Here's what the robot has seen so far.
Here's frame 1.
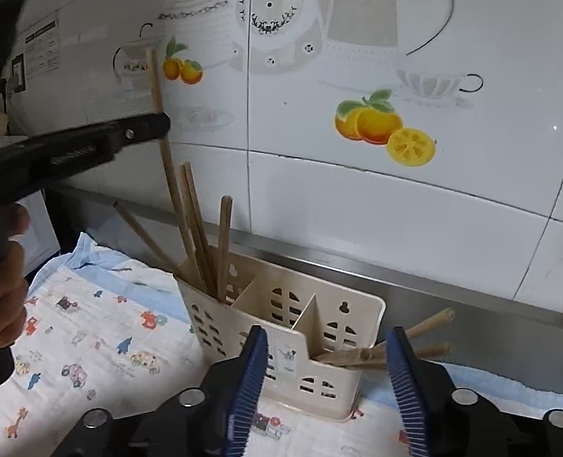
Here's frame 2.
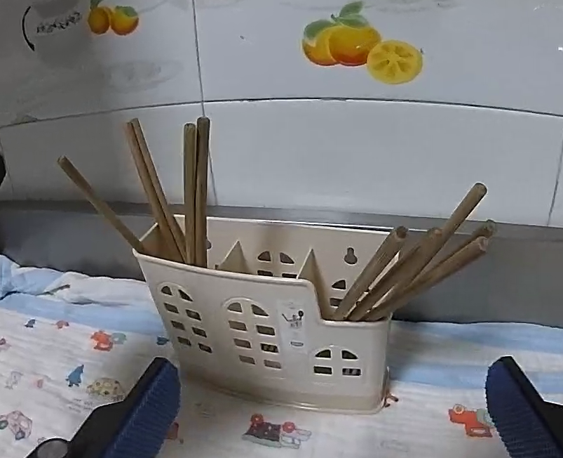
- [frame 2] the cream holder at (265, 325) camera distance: 304mm.
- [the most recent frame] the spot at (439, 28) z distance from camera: 305mm.
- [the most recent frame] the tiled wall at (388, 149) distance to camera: 369mm.
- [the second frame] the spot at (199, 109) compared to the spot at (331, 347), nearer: The spot at (331, 347).
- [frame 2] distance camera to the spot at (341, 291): 344mm.
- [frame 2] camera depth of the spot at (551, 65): 288mm.
